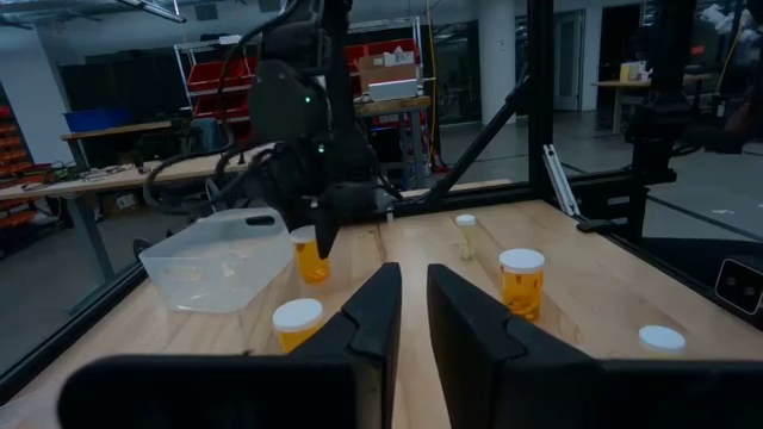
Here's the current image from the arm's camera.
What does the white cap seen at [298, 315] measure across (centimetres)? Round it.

5

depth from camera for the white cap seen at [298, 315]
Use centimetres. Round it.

35

